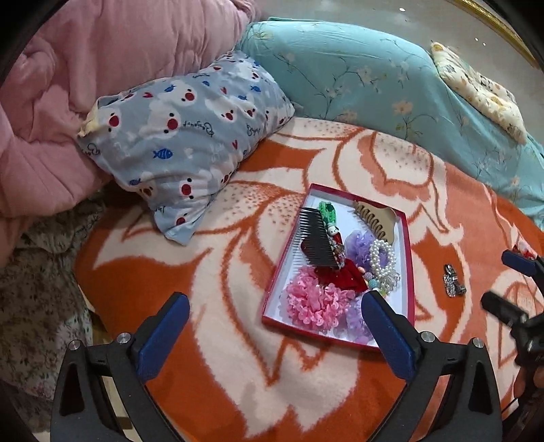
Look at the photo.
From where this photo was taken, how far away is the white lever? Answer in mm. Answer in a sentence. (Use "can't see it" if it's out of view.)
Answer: can't see it
Please tell me the depth of pixel column 188, row 252 as seen from the camera. Answer in mm. Answer in a sentence.
Answer: In this image, the depth of pixel column 188, row 252 is roughly 360 mm.
Could you estimate how far the black comb is from the camera? Answer in mm. Answer in a sentence. (Use "can't see it" if it's out of view.)
Answer: Relative to the camera, the black comb sits at a depth of 343 mm.
How much distance separates the camera from pixel column 345, row 266? Answer in mm. Answer in a sentence.
Answer: In this image, the depth of pixel column 345, row 266 is roughly 321 mm.
Locate a red-rimmed shallow box and estimate the distance from the camera (mm). (Use "can't see it" if it's out of view.)
Answer: column 410, row 272, 323 mm
Give a pixel on the pink flower scrunchie, and its distance along the optical axis in mm. (Use "can't see it" if it's out of view.)
Answer: column 314, row 302, 269 mm
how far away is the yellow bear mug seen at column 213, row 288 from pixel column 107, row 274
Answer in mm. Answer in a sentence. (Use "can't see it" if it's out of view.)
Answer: can't see it
If you measured straight from the teal floral duvet seen at column 391, row 74 to pixel column 302, row 323 with a ruler, what would you get? Answer in mm. Answer in a sentence. (Use "can't see it" if it's out of view.)
Answer: Pixel column 302, row 323 lies at a distance from the teal floral duvet seen at column 391, row 74 of about 704 mm.
